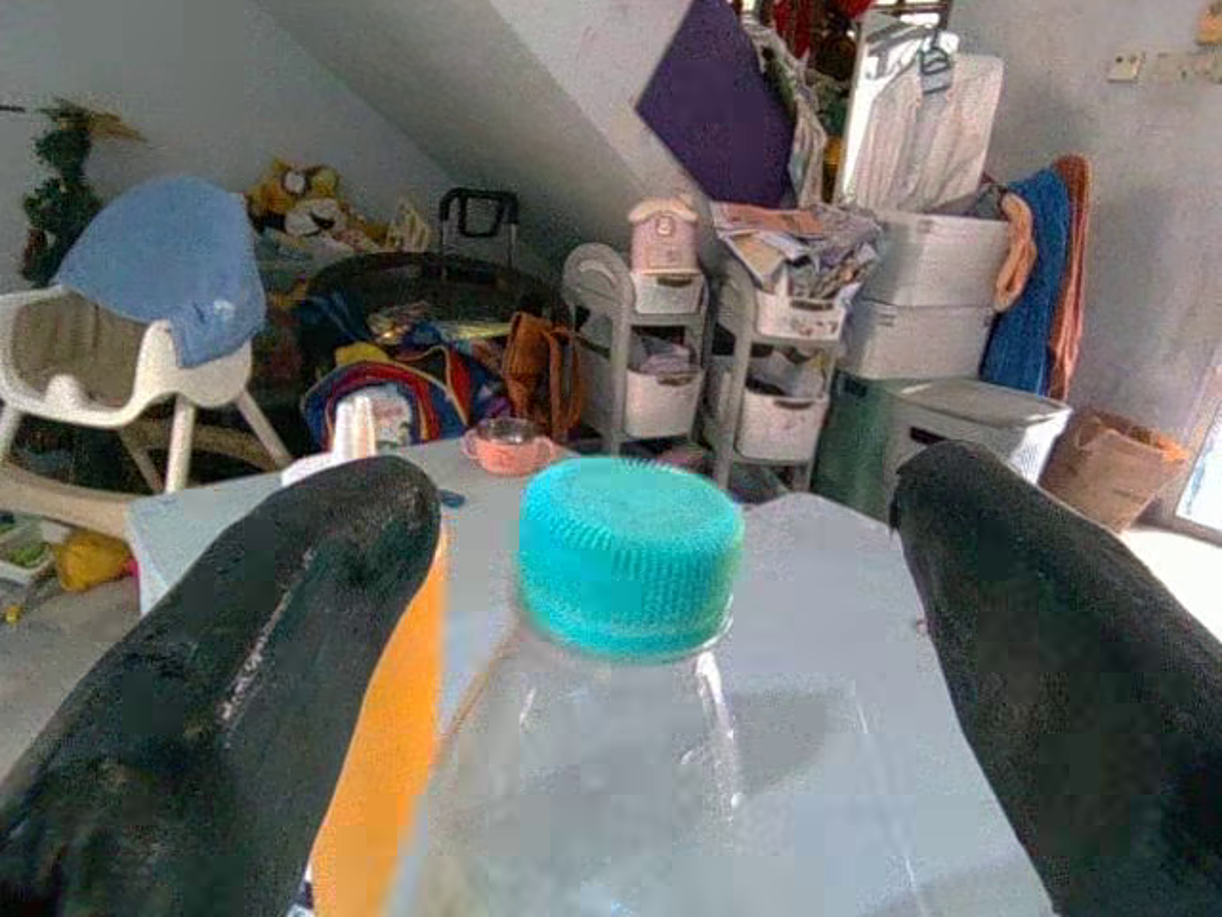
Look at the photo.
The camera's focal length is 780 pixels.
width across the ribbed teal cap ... 3 centimeters
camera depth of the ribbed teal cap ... 9 centimeters
